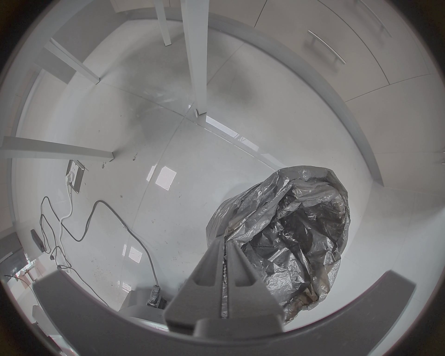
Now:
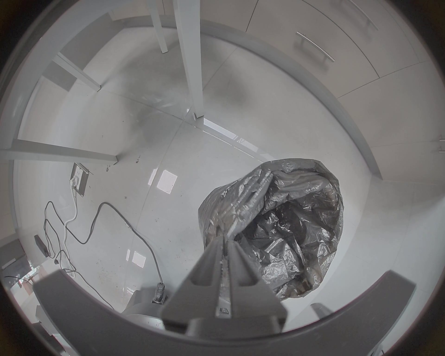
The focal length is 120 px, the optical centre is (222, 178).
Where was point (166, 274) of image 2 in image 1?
[161, 276]
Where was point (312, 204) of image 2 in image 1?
[317, 213]
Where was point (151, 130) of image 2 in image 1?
[150, 126]
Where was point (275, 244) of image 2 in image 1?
[279, 253]
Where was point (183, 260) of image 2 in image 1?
[180, 262]
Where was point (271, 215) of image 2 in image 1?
[276, 223]
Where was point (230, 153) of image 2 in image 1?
[233, 153]
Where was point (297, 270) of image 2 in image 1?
[302, 280]
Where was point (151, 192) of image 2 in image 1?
[148, 192]
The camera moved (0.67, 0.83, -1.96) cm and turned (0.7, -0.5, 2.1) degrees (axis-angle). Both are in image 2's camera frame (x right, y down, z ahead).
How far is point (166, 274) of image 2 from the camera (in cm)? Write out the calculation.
Match in image 1: (161, 276)
Lens distortion: too large to triangulate
Depth ≈ 37.0 cm
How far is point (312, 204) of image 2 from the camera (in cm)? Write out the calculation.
Match in image 1: (317, 213)
Lens distortion: too large to triangulate
Depth ≈ 18.7 cm
